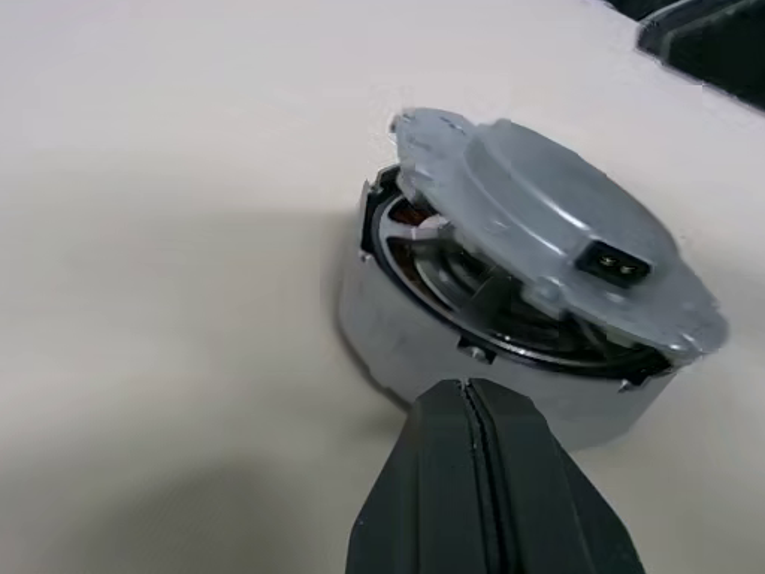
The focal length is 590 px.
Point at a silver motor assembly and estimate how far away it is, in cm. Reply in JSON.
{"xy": [502, 265], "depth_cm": 11.3}
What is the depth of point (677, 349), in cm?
11.7
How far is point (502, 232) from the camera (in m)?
0.115
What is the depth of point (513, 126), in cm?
14.2
